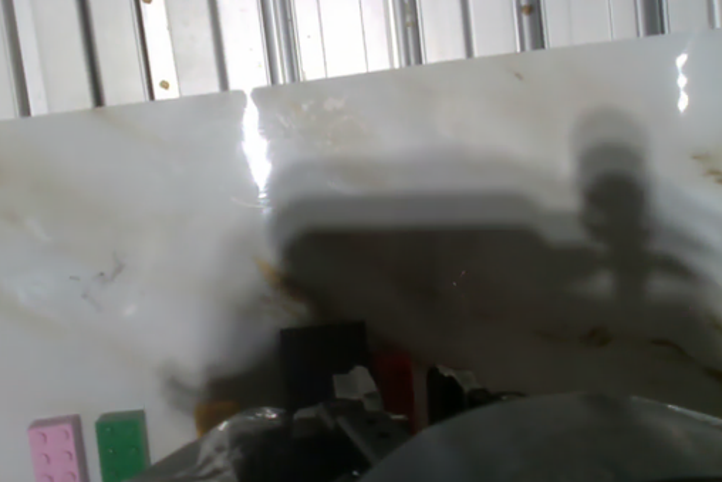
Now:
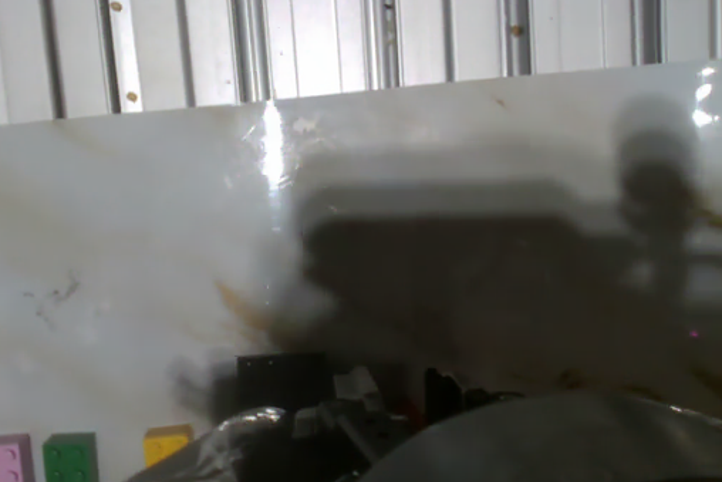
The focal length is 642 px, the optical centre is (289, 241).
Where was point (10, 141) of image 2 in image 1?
[50, 130]
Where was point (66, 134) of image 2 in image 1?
[103, 122]
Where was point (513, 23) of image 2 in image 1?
[523, 2]
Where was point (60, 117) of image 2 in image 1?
[99, 105]
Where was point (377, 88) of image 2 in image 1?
[398, 67]
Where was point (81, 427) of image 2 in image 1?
[130, 404]
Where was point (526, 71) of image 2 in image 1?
[539, 45]
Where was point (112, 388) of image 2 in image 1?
[158, 365]
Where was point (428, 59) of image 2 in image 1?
[448, 36]
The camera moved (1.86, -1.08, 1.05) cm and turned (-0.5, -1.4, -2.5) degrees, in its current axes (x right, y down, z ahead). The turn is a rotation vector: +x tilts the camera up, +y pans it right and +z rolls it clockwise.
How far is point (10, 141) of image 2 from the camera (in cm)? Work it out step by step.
Match in image 1: (50, 130)
Lens distortion: small
Without the rotation = (50, 130) rotated by (0.5, 1.4, 2.5) degrees = (72, 115)
Disparity in x = 72 - 10 = 62 px
Pixels from centre = 72 - 289 = -217 px
Depth = (focal length × move right - pixels from centre × move ahead) / disparity = (642 × 1.86 - (-217) × 1.05) / 62 = (1194.12 - (-227.85)) / 62 = 1421.97 / 62 = 22.9 cm
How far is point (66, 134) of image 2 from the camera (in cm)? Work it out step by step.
Match in image 1: (103, 122)
Lens distortion: small
Without the rotation = (103, 122) rotated by (0.5, 1.4, 2.5) degrees = (125, 109)
Disparity in x = 125 - 66 = 59 px
Pixels from centre = 125 - 289 = -164 px
Depth = (focal length × move right - pixels from centre × move ahead) / disparity = (642 × 1.86 - (-164) × 1.05) / 59 = (1194.12 - (-172.2)) / 59 = 1366.32 / 59 = 23.2 cm
